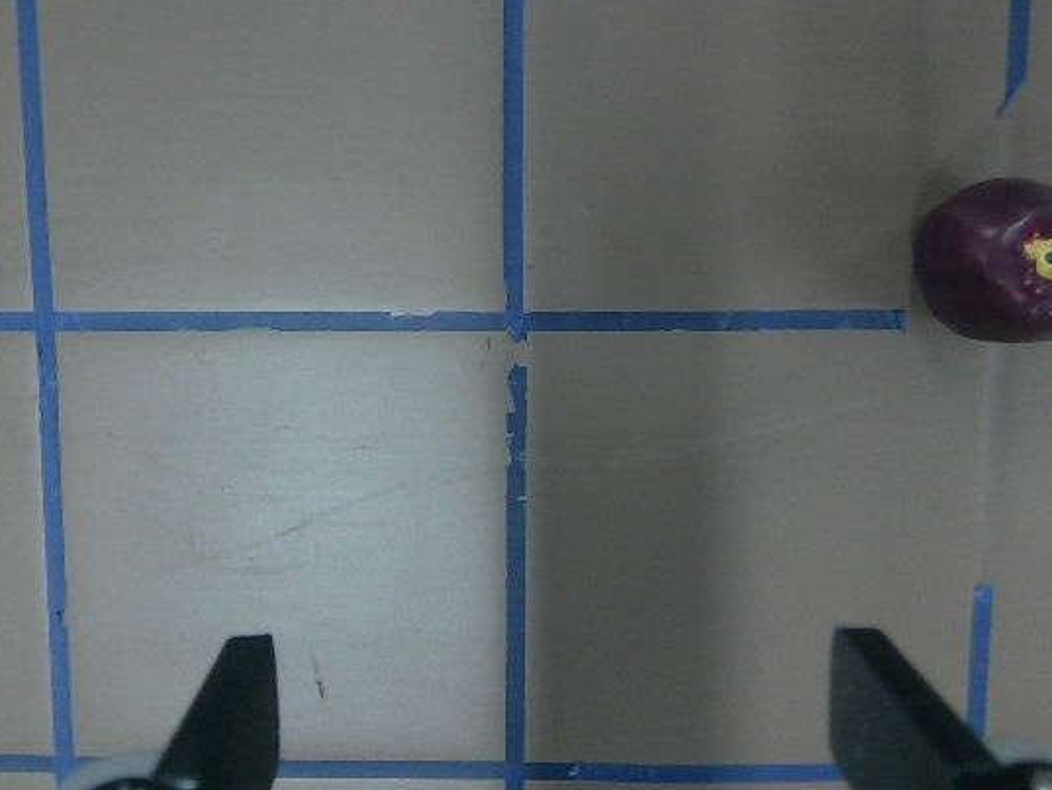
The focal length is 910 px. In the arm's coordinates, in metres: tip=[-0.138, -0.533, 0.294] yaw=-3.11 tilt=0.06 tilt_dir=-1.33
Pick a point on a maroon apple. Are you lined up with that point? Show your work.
Maroon apple: at (1005, 253)
Going straight down, the gripper lands at: (514, 407)
Gap right in the image ≈ 0.205 m
Gap up in the image ≈ 0.071 m
Image right, in the arm's axes = (cos(yaw), sin(yaw)) = (cos(-3.11), sin(-3.11)) = (-1.000, -0.032)
Image up, in the arm's axes = (-sin(yaw), cos(yaw)) = (0.032, -1.000)
Move = gap right × image right + gap up × image up = 0.205 × (-1.000, -0.032) + 0.071 × (0.032, -1.000) = (-0.203, -0.078) m
Target = tip + move = (-0.138, -0.533) + (-0.203, -0.078) = (-0.341, -0.611) m
Distance to move = √((-0.203)² + (-0.078)²) = 0.217 m
Lined up (within 0.02 m)? 0.217 ≥ 0.02, so no
